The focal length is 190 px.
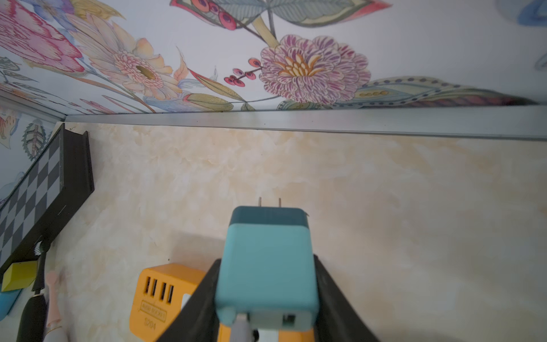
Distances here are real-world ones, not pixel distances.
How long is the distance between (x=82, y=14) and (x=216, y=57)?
0.109 m

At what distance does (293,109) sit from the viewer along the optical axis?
0.719 feet

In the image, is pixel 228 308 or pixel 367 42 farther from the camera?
pixel 367 42

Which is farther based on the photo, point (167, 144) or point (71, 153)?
point (71, 153)

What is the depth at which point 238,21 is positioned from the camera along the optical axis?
13.1 centimetres

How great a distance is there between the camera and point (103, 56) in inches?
8.00

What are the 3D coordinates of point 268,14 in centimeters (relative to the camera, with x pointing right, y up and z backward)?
(0.1, 8.8, -12.1)

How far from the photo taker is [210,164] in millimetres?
221

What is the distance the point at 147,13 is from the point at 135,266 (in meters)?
0.243

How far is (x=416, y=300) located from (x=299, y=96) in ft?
0.566

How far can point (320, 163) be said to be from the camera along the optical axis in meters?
0.164

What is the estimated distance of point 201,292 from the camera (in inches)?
2.89

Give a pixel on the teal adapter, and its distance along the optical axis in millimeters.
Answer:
(268,251), 79 millimeters

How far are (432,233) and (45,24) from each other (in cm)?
35.2

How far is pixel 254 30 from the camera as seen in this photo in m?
0.135

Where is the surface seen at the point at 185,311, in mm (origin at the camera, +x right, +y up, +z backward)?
(-28, -47, -65)

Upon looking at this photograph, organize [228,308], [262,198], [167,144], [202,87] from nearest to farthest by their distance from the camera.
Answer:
1. [228,308]
2. [262,198]
3. [202,87]
4. [167,144]

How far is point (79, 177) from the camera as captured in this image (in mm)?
317
